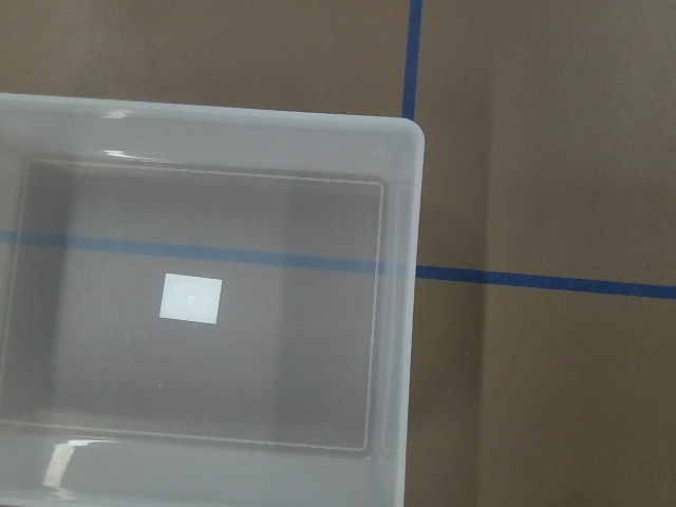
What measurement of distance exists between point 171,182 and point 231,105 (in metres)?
0.079

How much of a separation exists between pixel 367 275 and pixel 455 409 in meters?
0.123

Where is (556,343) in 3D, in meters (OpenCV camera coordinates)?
(0.169, 0.068, 0.381)

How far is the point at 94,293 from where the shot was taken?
38.7cm

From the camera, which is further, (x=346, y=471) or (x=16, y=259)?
(x=16, y=259)

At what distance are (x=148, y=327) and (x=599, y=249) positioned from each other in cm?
36.0

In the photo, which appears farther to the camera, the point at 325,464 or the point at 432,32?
the point at 432,32

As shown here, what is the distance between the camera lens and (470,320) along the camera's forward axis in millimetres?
383

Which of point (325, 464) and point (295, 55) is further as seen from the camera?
point (295, 55)

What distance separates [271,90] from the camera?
400mm

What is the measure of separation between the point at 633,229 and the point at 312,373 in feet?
0.911

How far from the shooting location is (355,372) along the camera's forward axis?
381mm

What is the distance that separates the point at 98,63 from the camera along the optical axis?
1.322ft

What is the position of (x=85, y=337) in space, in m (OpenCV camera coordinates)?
(-0.198, 0.063, 0.384)

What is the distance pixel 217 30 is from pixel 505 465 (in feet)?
1.362

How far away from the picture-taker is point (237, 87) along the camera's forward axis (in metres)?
0.401

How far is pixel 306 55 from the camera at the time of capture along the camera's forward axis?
0.402m

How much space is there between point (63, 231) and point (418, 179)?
0.937 ft

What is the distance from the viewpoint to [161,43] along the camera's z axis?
0.404 m

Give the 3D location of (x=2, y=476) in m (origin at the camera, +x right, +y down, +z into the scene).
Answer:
(-0.216, 0.142, 0.313)

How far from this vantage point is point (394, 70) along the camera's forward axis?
1.315ft
